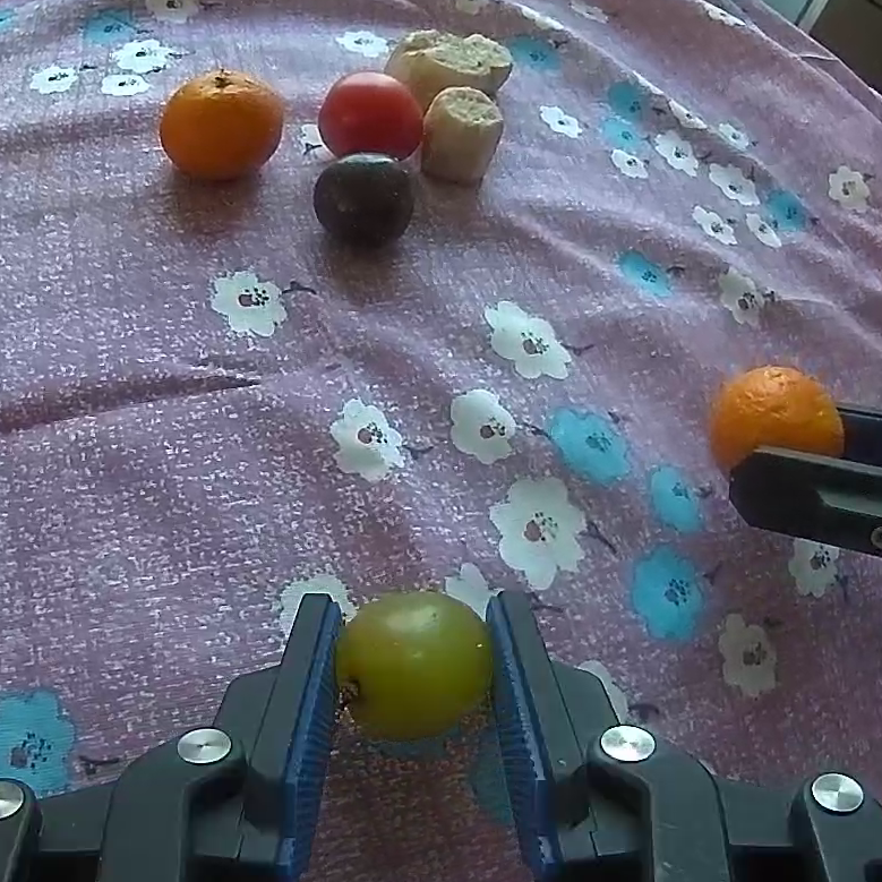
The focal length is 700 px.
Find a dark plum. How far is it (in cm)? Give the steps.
Location: (365, 197)
Edges: (313, 197), (413, 206)
Span in pixels = √((413 − 313)² + (206 − 197)²) = 100 px
Physical span ≈ 2.7 cm
Depth = focal length × physical span / span in pixels = 700 × 2.7 / 100 = 18.9 cm
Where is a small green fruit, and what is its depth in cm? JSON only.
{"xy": [412, 661], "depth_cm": 10.6}
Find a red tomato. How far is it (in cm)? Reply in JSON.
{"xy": [370, 116], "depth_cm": 19.5}
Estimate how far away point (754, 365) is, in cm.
21.0
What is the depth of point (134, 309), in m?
0.16
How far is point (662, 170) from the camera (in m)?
0.26
